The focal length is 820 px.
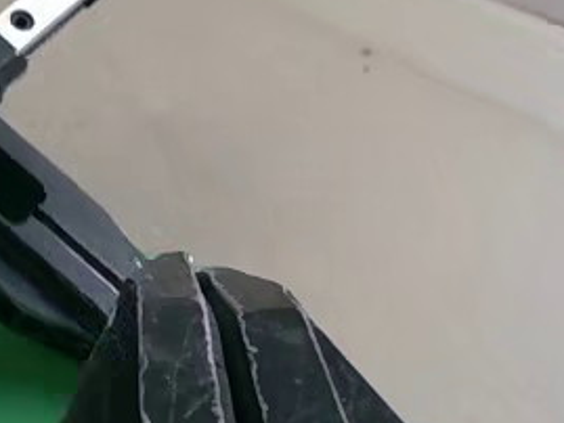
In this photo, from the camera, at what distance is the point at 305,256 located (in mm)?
220

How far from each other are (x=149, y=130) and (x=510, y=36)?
0.437 feet

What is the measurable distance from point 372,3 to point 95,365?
0.819 ft

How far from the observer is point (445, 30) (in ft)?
0.968

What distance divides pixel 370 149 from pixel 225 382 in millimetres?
184

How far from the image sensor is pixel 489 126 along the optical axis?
0.862ft

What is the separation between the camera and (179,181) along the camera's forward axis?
0.233 m

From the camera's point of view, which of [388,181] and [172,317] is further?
[388,181]

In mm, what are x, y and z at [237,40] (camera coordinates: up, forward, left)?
(58, 281, 15)

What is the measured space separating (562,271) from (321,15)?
4.86 inches

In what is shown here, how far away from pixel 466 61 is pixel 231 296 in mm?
219

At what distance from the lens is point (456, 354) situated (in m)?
0.204

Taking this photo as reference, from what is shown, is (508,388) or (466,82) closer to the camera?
(508,388)

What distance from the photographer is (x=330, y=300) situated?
8.27 inches

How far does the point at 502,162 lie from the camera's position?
25.3 centimetres

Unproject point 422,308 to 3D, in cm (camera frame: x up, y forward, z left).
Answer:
(-2.4, 21.2, -3.4)

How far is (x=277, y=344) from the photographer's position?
0.076 meters

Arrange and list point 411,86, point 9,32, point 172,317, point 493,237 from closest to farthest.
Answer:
point 172,317
point 9,32
point 493,237
point 411,86

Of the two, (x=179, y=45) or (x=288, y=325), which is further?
(x=179, y=45)

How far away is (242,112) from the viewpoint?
0.839 feet

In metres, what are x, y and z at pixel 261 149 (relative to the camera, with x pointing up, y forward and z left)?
(0.018, 0.246, 0.007)

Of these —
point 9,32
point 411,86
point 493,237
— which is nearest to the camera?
point 9,32

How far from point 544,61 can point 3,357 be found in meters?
0.202
